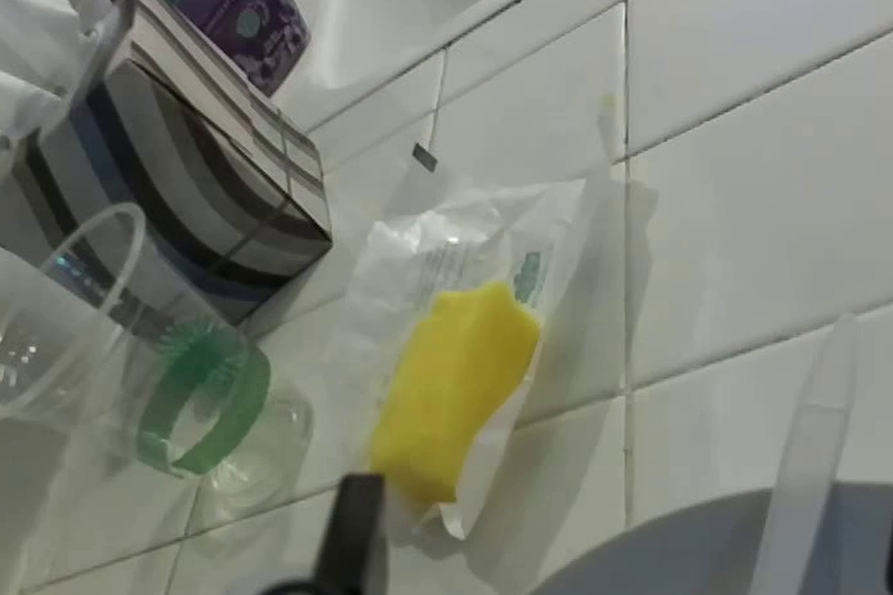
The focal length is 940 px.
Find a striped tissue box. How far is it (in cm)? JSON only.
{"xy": [173, 141], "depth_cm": 42.7}
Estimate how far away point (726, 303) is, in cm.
29.9
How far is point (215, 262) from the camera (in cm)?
46.8
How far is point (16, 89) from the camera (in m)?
0.420
